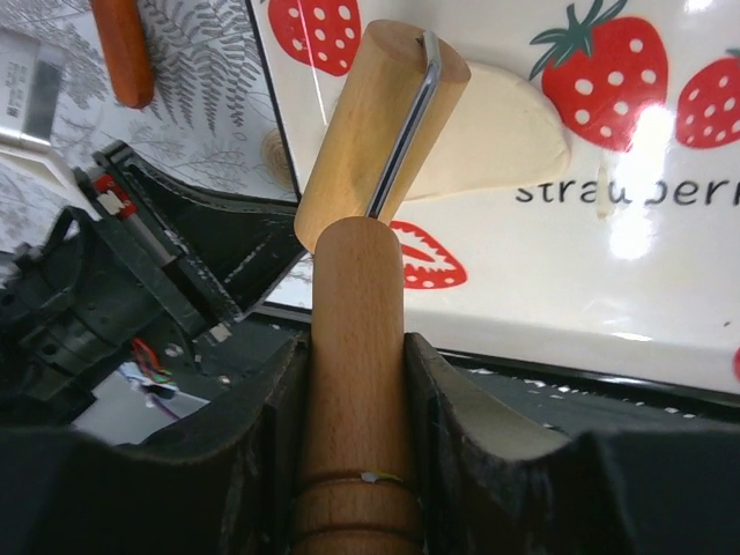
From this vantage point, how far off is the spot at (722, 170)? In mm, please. Roughly 208 mm.
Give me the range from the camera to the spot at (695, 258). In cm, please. Looks like 23.1 cm.
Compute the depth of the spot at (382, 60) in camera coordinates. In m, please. I'd say 0.167 m.
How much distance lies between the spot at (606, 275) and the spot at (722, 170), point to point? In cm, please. I get 6.8 cm.
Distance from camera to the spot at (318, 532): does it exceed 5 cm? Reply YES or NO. YES.
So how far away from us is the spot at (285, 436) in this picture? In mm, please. About 104 mm from the camera.
